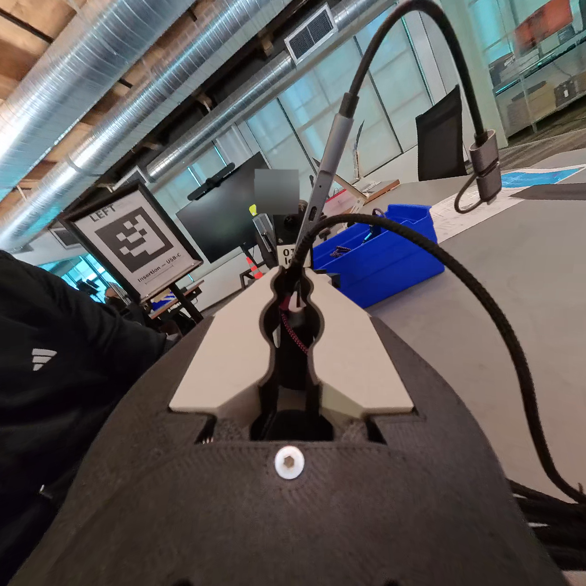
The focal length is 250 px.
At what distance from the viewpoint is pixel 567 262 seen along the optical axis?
0.853ft

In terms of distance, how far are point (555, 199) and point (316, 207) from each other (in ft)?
1.612

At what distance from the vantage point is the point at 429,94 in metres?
4.230

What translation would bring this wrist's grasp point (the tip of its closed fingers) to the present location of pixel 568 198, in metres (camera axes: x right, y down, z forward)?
(0.410, -0.125, 0.213)

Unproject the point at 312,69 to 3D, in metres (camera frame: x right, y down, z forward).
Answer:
(0.339, -3.906, 4.301)

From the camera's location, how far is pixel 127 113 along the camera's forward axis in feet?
9.498

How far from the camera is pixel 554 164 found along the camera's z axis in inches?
20.17

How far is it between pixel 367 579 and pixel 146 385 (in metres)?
0.063

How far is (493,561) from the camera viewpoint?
38 millimetres

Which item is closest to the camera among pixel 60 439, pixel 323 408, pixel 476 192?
pixel 323 408

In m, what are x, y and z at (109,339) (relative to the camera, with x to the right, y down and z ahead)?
(-0.289, 0.073, 0.387)

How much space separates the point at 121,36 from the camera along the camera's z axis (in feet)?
6.848

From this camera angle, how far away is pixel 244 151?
462.5 centimetres

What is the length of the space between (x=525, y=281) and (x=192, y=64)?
370.9 centimetres

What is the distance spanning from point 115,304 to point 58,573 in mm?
3276

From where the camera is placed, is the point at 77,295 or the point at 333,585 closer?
the point at 333,585

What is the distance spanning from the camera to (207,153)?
497.0 cm

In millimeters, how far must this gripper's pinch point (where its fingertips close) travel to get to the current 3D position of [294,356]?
110

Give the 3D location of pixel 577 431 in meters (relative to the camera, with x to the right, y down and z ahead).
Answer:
(0.167, 0.081, 0.144)

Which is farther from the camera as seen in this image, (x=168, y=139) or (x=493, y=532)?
(x=168, y=139)

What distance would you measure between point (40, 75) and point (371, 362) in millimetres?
3594

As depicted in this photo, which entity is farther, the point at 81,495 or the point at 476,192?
the point at 476,192

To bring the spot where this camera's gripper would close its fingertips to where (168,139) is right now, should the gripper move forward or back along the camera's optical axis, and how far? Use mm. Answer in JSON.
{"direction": "forward", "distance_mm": 4408}

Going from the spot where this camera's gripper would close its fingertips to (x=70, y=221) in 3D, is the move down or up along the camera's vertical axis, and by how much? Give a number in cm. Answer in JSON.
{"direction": "up", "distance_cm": 18.7}

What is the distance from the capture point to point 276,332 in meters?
0.231

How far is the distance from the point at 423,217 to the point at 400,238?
6.2 centimetres

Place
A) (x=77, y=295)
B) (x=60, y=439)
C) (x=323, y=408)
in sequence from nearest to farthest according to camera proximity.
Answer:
(x=323, y=408), (x=60, y=439), (x=77, y=295)
